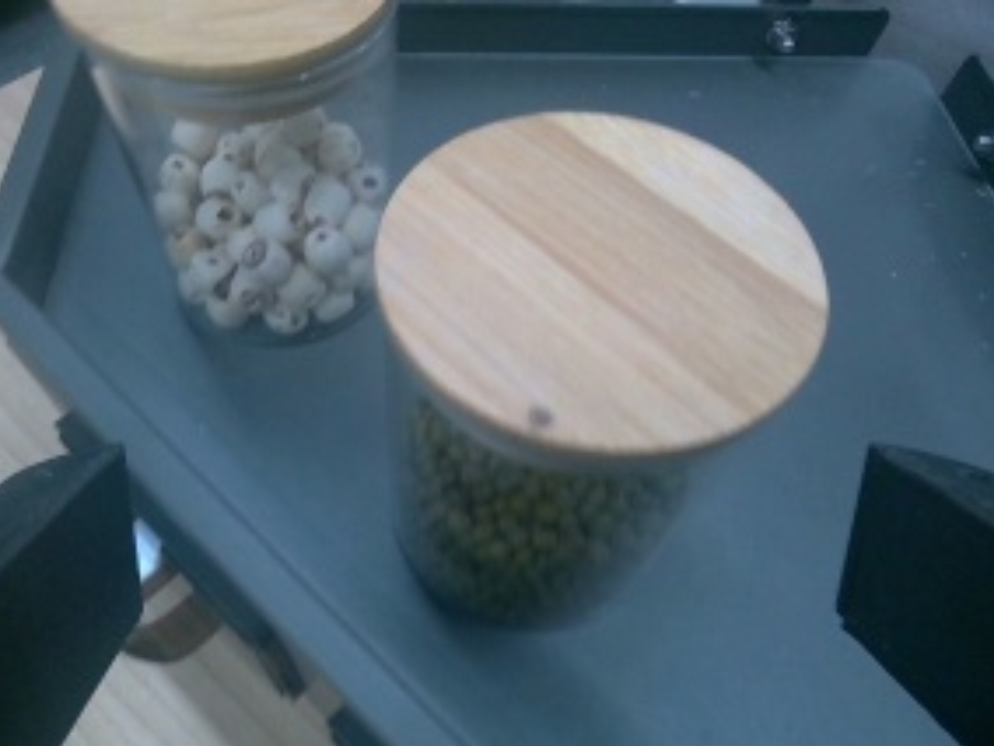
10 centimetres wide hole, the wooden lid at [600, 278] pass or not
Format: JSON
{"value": true}
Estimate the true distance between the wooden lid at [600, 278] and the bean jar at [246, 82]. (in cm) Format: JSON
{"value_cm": 7.4}
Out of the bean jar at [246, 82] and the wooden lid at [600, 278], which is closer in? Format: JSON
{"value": "wooden lid"}
